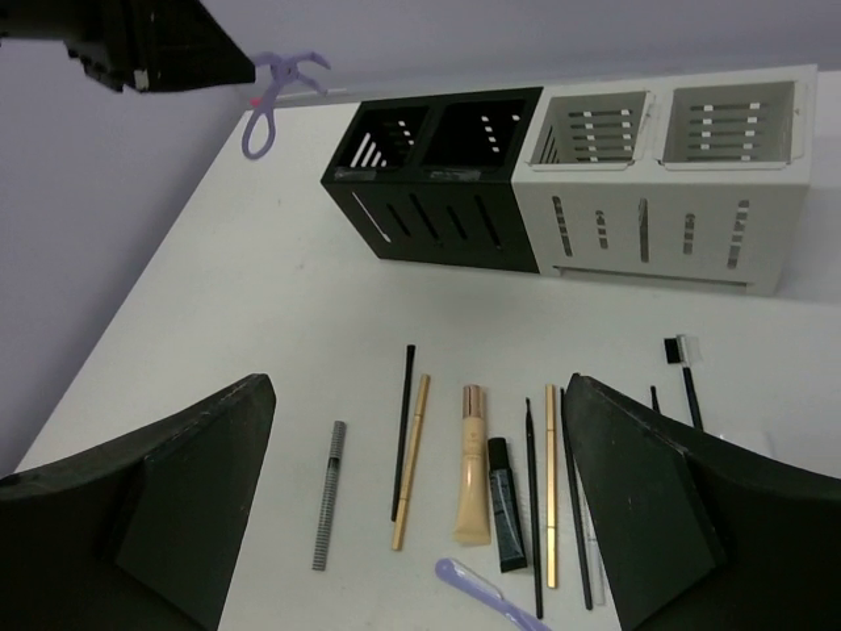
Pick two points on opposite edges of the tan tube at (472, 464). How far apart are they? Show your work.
Real size ≈ 12.4 cm
Opposite edges: (472, 385), (472, 543)
Size in the image = 543 - 385 = 158 px
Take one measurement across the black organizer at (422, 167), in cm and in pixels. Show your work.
Real size ≈ 15.9 cm
Opposite edges: (429, 262), (432, 96)
Size in the image = √((432 - 429)² + (262 - 96)²) = 166 px
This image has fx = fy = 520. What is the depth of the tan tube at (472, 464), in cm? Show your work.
Depth = focal length · real size / size in the image = 520 · 12.4 / 158 = 40.8 cm
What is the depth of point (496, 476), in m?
0.40
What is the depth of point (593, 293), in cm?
46.2
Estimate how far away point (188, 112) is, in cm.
82.5
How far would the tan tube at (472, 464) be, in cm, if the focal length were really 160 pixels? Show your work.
Depth = focal length · real size / size in the image = 160 · 12.4 / 158 = 12.6 cm
